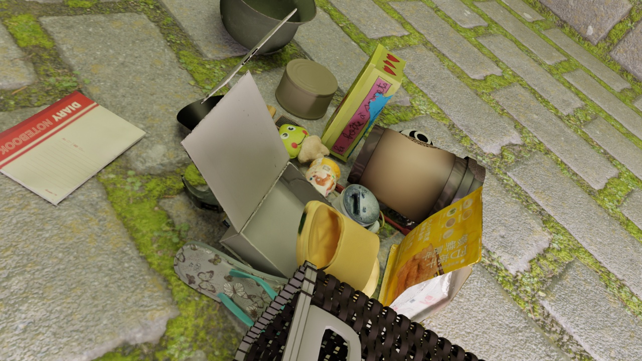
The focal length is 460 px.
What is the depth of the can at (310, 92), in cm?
104.7
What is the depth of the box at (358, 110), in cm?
94.8
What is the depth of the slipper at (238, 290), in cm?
64.3
